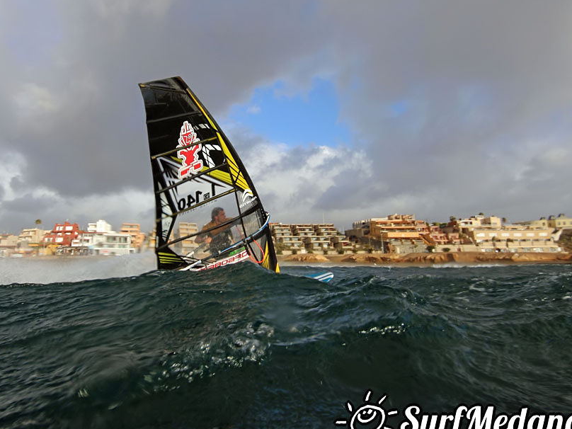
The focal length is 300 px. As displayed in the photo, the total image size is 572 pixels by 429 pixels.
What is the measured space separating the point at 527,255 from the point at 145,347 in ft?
269

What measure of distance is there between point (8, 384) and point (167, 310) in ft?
7.60

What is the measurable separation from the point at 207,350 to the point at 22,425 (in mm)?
1562

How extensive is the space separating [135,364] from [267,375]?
4.50 ft

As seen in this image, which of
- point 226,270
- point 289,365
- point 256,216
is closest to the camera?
point 289,365

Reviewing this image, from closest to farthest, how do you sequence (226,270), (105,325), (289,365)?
(289,365)
(105,325)
(226,270)

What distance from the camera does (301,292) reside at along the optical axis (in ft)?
22.1

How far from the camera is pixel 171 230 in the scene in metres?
10.9

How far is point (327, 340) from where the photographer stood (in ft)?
12.1

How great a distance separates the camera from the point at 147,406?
2491mm

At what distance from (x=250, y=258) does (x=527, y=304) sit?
8099 mm

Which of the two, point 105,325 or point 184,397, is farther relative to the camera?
point 105,325

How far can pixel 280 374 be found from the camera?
2.98 meters

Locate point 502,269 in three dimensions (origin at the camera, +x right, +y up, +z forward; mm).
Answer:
(25049, -6392, 33119)

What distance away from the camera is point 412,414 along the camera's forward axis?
2390mm

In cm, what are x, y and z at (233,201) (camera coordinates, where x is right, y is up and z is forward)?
(-181, 44, 1079)

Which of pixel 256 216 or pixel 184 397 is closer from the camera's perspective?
pixel 184 397

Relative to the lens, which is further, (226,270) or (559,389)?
(226,270)

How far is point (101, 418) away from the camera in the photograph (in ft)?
7.65

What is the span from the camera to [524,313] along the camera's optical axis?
5.43 meters

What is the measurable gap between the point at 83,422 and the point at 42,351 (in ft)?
7.61

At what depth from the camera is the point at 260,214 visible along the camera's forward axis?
11.4 metres

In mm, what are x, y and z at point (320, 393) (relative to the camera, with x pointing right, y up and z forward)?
(317, -1623, 2658)
